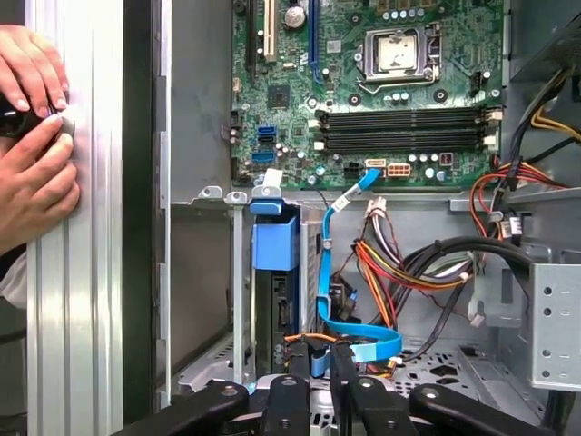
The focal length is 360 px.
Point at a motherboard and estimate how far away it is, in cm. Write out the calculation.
Position in the image: (349, 86)
Opposite edges: (232, 94), (501, 94)
Size in pixels = 501 - 232 = 269 px
True size: about 24.3 cm
Depth = focal length * true size / size in pixels = 360 * 24.3 / 269 = 32.5 cm
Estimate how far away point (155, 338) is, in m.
0.208
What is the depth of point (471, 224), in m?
0.321
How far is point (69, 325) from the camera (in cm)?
42.7
